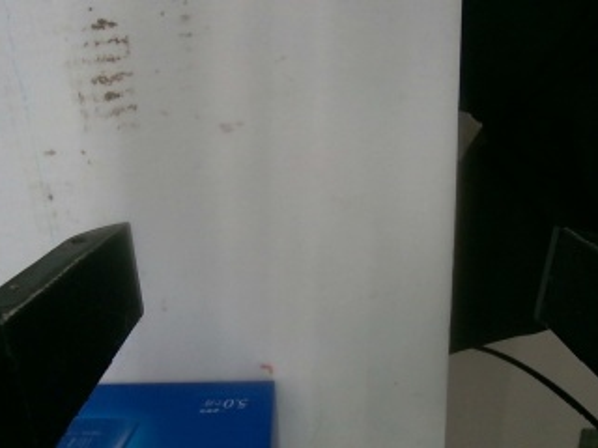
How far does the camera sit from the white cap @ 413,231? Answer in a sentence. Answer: This image doesn't seem to have a white cap in it.
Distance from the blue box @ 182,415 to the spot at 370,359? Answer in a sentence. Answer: My estimate is 14.7 cm.
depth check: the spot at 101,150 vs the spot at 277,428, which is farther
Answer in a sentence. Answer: I'd go with the spot at 277,428.
